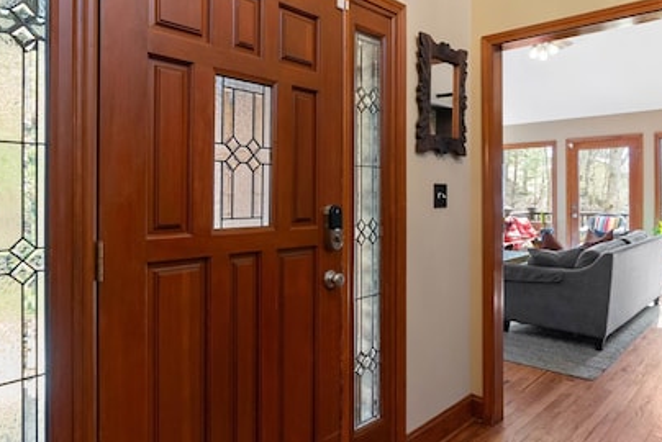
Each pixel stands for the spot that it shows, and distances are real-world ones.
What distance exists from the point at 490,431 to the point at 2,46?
262cm

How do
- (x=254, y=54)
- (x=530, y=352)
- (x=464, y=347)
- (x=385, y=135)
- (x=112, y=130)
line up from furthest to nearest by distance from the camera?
(x=530, y=352) > (x=464, y=347) > (x=385, y=135) > (x=254, y=54) > (x=112, y=130)

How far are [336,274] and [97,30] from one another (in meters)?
1.12

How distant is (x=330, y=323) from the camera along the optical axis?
1897mm

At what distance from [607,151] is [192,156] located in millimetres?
7639

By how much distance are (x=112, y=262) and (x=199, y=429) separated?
58cm

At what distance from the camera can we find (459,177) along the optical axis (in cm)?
257

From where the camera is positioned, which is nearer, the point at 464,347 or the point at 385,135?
the point at 385,135

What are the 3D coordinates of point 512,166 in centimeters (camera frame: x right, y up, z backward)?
(323, 99, -872)

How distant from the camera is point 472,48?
8.59 feet

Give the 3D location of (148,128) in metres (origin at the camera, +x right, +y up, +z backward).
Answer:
(-0.49, 0.25, -1.35)

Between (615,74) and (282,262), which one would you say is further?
(615,74)

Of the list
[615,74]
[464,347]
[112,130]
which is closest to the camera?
[112,130]

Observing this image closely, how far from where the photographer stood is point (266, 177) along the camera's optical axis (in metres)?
1.68

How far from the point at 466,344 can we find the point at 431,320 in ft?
1.25

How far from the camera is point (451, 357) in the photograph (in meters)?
2.56

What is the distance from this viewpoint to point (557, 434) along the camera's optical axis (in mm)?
2553

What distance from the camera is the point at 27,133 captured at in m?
1.19

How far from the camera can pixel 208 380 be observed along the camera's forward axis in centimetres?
152

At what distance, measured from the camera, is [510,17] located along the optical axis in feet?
8.20

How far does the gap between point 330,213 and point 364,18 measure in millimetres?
837

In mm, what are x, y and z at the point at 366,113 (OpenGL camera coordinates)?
(153, 461, -2102)
